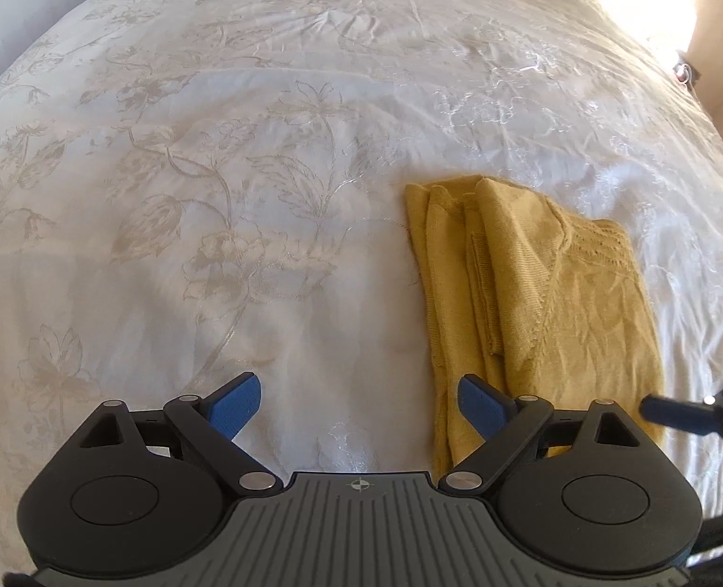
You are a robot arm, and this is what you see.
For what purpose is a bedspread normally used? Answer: A bedspread is normally used to cover a bed for decoration and warmth.
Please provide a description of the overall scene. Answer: A folded mustard-yellow garment lies on a pale fabric surface decorated with a floral pattern. A dark gripper with blue-tipped fingers occupies the lower part of the view, and bright light enters from the upper right.
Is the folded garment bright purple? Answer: No, it is mustard yellow.
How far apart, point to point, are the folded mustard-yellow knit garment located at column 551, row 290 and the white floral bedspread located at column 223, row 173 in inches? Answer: around 9.5 inches
